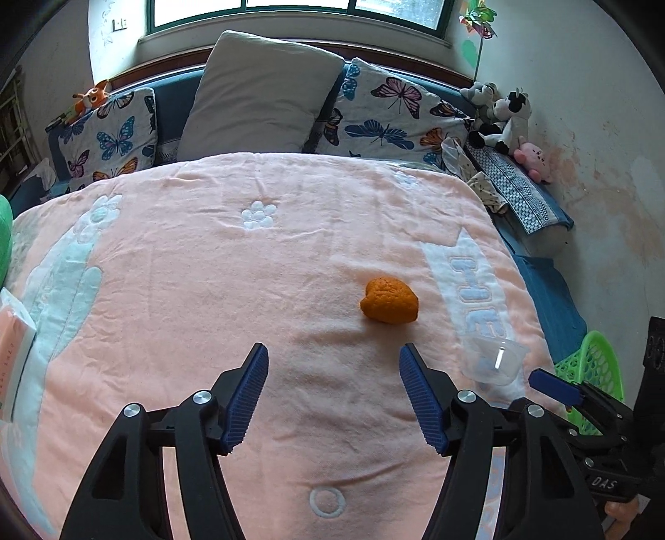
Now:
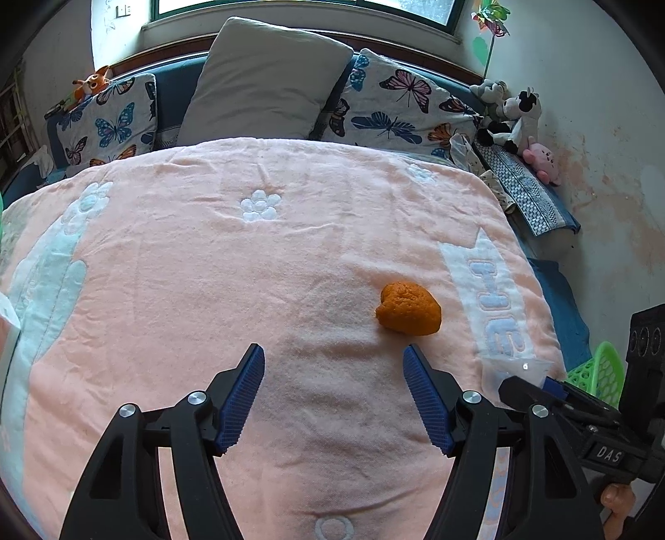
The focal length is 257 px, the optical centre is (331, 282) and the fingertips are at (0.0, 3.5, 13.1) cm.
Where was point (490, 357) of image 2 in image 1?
[470, 345]
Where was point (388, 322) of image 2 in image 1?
[370, 312]
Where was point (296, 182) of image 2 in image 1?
[291, 193]
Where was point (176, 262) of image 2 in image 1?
[185, 267]
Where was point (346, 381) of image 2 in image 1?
[335, 364]
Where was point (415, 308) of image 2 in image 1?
[393, 299]
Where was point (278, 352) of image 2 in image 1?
[276, 340]
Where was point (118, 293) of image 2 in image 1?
[133, 294]
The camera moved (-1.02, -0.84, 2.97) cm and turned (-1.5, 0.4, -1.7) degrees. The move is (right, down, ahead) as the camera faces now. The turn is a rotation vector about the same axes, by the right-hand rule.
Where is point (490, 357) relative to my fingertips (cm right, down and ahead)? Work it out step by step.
Same point in image 1: (470, 345)
Lens distortion: too large to triangulate
Depth by eye ≈ 18.8 cm
Right of the camera ≈ 14.1 cm
Down from the camera ≈ 6.6 cm
Offset = (right, down, depth) - fingertips = (14.1, 6.6, 18.8) - (0.0, 3.5, 13.1) = (14.1, 3.1, 5.7) cm
Between the fingers? no
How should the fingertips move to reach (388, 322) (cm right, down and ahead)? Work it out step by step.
Same point in image 1: (370, 312)
Lens distortion: small
Without the rotation = (370, 312) rotated by (1.5, -0.4, 1.7) degrees = (367, 306)
Parallax in x = 367 - 388 = -21 px
Pixels from centre = 367 - 331 = 36 px
Depth = (focal length · move right - pixels from centre · move ahead) / parallax = (257 · (-1.02) - 36 · 2.97) / (-21) = (-262.14 - 106.92) / (-21) = -369.06 / (-21) = 17.6 cm
Right of the camera = (x - centre x) · depth / focal length = (388 - 331) · 17.6 / 257 = 3.9 cm
Down from the camera = (y - centre y) · depth / focal length = (322 - 282) · 17.6 / 257 = 2.7 cm
Offset = (right, down, depth) - fingertips = (3.9, 2.7, 17.6) - (0.0, 3.5, 13.1) = (3.9, -0.8, 4.5) cm
Between the fingers? no
